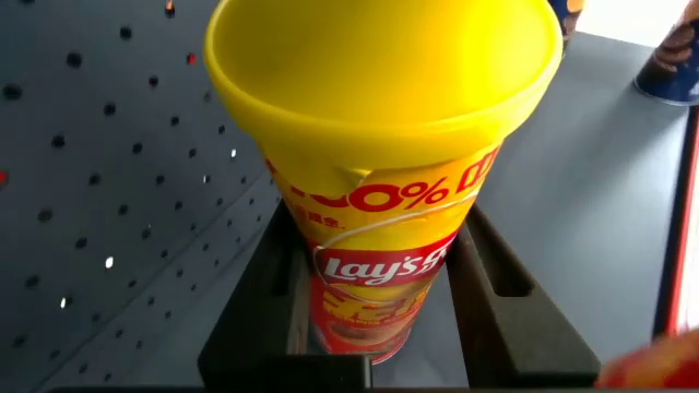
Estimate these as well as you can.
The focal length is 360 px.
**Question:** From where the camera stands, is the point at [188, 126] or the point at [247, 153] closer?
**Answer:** point at [188, 126]

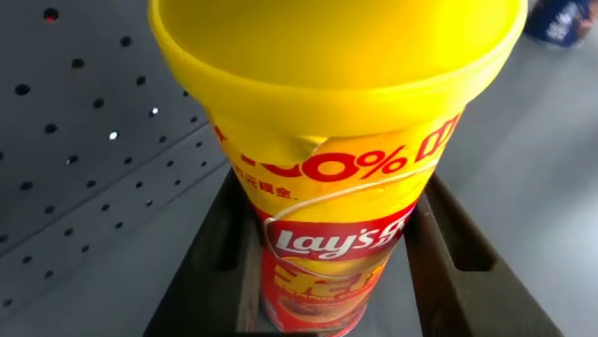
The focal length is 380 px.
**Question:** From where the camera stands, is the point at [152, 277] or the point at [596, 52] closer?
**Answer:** point at [152, 277]

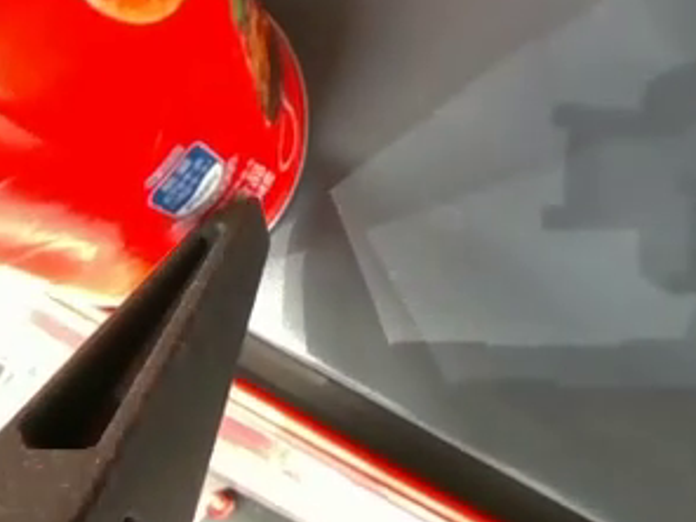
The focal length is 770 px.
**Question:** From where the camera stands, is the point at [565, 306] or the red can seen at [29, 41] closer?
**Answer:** red can seen at [29, 41]

